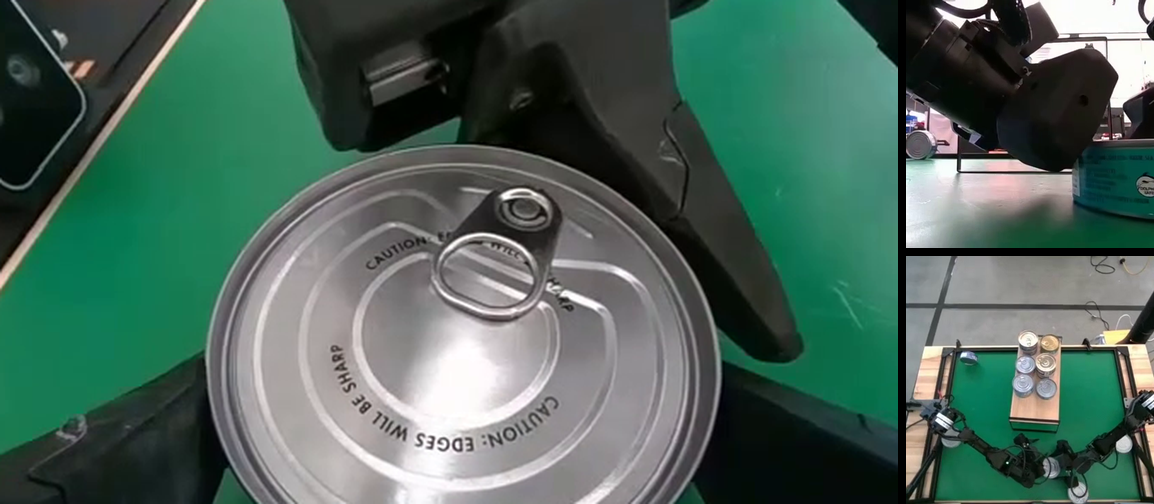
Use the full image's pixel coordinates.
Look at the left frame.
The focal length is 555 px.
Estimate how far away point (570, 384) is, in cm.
9.3
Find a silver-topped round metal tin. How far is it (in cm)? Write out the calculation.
Pixel: (465, 379)
Edge pixels: (208, 367), (721, 367)
Apparent span = 721 - 208 = 513 px
True span ≈ 8.5 cm
Depth = focal length * true span / apparent span = 555 * 8.5 / 513 = 9.2 cm
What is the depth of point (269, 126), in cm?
18.0
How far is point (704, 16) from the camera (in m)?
0.193
